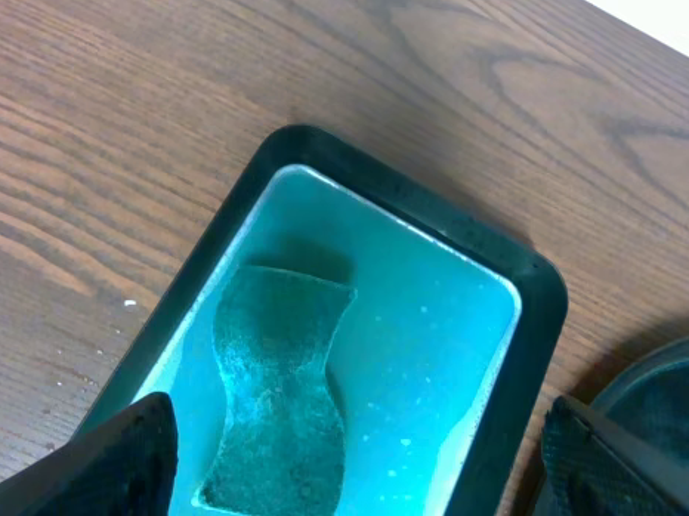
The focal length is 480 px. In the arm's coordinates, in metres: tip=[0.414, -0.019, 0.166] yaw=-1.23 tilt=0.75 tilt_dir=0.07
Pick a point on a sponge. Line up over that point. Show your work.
Sponge: pixel (272, 383)
Where the gripper would land: (286, 396)
Gap right in the image: about -0.007 m
Gap up in the image: about 0.006 m
Image right, in the arm's axes = (cos(yaw), sin(yaw)) = (cos(-1.23), sin(-1.23)) = (0.334, -0.942)
Image up, in the arm's axes = (-sin(yaw), cos(yaw)) = (0.942, 0.334)
Move = gap right * image right + gap up * image up = -0.007 * (0.334, -0.942) + 0.006 * (0.942, 0.334) = (0.003, 0.009) m
Goal = tip + move = (0.414, -0.019) + (0.003, 0.009) = (0.417, -0.010) m
Length of the move = sqrt(0.003^2 + 0.009^2) = 0.009 m
Lined up already (within 0.02 m)? 0.009 < 0.02, so yes
